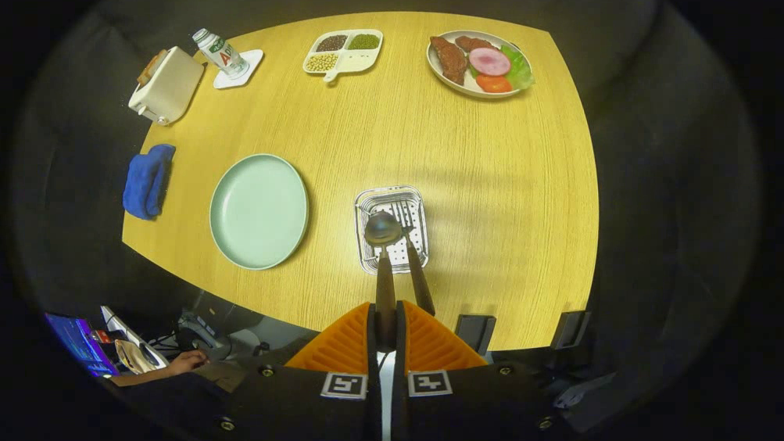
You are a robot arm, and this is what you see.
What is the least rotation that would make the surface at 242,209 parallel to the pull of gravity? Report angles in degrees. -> 86 degrees.
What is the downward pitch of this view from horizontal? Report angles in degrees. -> 80 degrees.
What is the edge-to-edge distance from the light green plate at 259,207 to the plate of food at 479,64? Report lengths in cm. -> 29.6 centimetres.
